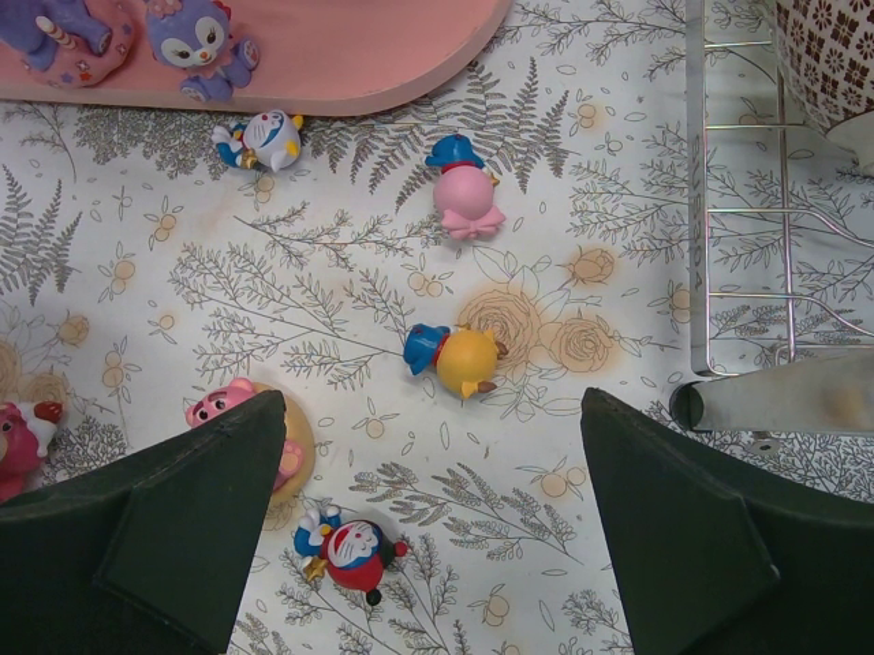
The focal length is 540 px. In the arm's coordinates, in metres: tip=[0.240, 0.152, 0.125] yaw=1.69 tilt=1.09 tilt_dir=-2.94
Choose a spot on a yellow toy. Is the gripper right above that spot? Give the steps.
Yellow toy: pixel (466, 355)
Where the gripper would land: (472, 421)
Error right in the picture ≈ 0.000 m
Error up in the picture ≈ 0.027 m
Picture right, in the arm's axes = (cos(yaw), sin(yaw)) = (cos(1.69), sin(1.69)) = (-0.119, 0.993)
Picture up, in the arm's axes = (-sin(yaw), cos(yaw)) = (-0.993, -0.119)
Move = error right × picture right + error up × picture up = 0.000 × (-0.119, 0.993) + 0.027 × (-0.993, -0.119) = (-0.027, -0.003) m
Target = tip + move = (0.240, 0.152) + (-0.027, -0.003) = (0.213, 0.149) m
Length of the move = √((-0.027)² + (-0.003)²) = 0.027 m
Lined up (within 0.02 m)? 0.027 ≥ 0.02, so no
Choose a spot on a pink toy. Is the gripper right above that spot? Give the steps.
Pink toy: pixel (29, 423)
Where the gripper would land: (472, 421)
Error right in the picture ≈ -0.226 m
Error up in the picture ≈ -0.001 m
Picture right, in the arm's axes = (cos(yaw), sin(yaw)) = (cos(1.69), sin(1.69)) = (-0.119, 0.993)
Picture up, in the arm's axes = (-sin(yaw), cos(yaw)) = (-0.993, -0.119)
Move = error right × picture right + error up × picture up = -0.226 × (-0.119, 0.993) + (-0.001) × (-0.993, -0.119) = (0.028, -0.224) m
Target = tip + move = (0.240, 0.152) + (0.028, -0.224) = (0.268, -0.072) m
Length of the move = √(0.028² + (-0.224)²) = 0.226 m
Lined up (within 0.02 m)? 0.226 ≥ 0.02, so no
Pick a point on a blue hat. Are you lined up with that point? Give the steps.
Blue hat: pixel (454, 149)
Where the gripper would land: (472, 421)
Error right in the picture ≈ -0.005 m
Error up in the picture ≈ 0.130 m
Picture right, in the arm's axes = (cos(yaw), sin(yaw)) = (cos(1.69), sin(1.69)) = (-0.119, 0.993)
Picture up, in the arm's axes = (-sin(yaw), cos(yaw)) = (-0.993, -0.119)
Move = error right × picture right + error up × picture up = -0.005 × (-0.119, 0.993) + 0.130 × (-0.993, -0.119) = (-0.128, -0.020) m
Target = tip + move = (0.240, 0.152) + (-0.128, -0.020) = (0.112, 0.132) m
Length of the move = √((-0.128)² + (-0.020)²) = 0.130 m
Lined up (within 0.02 m)? 0.130 ≥ 0.02, so no
